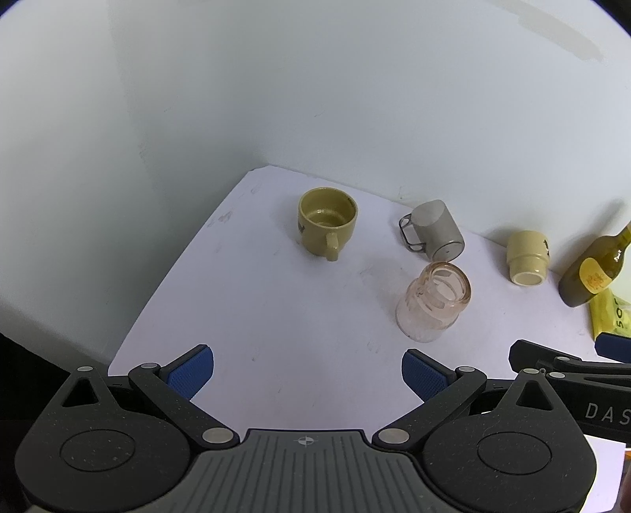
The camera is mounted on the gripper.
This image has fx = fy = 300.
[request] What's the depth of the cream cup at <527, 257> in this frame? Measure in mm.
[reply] Looks like 411 mm.
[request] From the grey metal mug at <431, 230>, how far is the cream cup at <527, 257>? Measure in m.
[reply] Looks like 0.190 m.
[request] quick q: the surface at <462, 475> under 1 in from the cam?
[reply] No
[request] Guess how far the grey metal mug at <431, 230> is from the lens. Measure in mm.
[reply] The camera is 450 mm from the grey metal mug at <431, 230>.
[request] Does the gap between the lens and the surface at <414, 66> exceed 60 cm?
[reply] No
